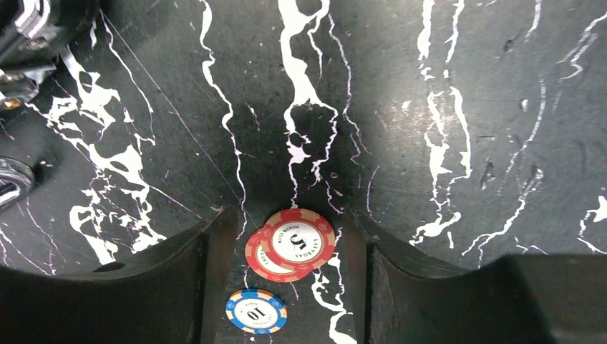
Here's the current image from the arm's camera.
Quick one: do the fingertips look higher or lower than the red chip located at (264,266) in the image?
higher

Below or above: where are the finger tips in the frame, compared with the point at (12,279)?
above

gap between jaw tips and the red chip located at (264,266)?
roughly 5 cm

